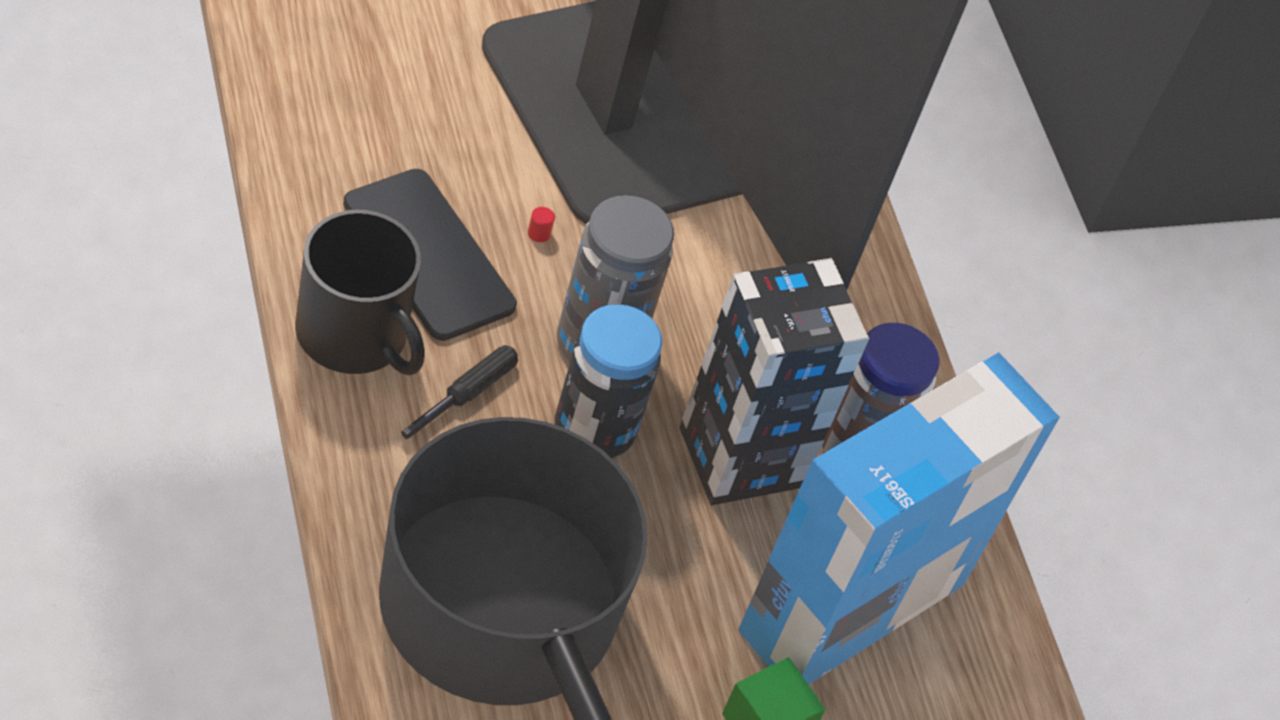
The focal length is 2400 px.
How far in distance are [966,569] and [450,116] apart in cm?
54.7

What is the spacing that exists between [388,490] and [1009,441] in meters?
0.44

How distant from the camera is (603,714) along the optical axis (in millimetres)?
1481

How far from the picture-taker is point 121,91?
2979 millimetres

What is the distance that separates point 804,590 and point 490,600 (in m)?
0.22

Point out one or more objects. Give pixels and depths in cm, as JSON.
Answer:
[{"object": "phone", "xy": [447, 252], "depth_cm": 179.7}, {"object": "box", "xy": [771, 380], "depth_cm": 159.8}]

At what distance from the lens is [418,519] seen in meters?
1.66

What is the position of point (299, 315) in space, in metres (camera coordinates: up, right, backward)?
(0.032, -0.243, -1.715)

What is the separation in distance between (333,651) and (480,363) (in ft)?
0.83

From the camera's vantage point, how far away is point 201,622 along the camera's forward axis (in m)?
2.57

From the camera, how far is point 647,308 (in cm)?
170.9

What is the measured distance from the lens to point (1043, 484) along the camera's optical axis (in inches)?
113.67

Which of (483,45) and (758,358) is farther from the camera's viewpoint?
(483,45)

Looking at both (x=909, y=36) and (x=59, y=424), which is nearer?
(x=909, y=36)

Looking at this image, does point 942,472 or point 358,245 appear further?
point 358,245

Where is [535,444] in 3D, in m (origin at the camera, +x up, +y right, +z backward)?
(-0.057, -0.071, -1.633)

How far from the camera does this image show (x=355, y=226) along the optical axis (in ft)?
5.63

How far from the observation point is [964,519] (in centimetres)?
158.4
